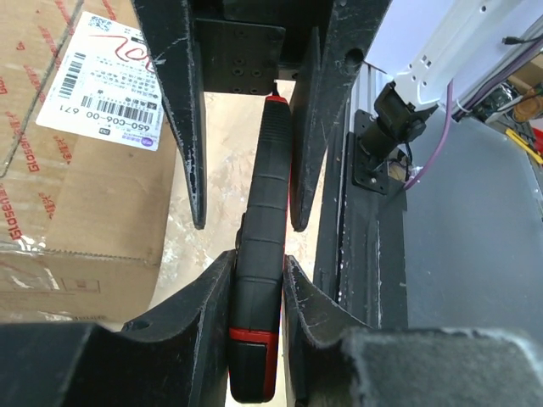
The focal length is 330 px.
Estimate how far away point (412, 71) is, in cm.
46.9
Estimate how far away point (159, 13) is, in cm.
10.9
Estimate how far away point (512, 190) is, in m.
0.763
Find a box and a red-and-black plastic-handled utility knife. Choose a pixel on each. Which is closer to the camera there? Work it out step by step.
Box: at (86, 199), depth ≈ 19.6 cm
Red-and-black plastic-handled utility knife: at (255, 305), depth ≈ 11.5 cm
Compare the depths: 11.5 < 19.6
Closer: red-and-black plastic-handled utility knife
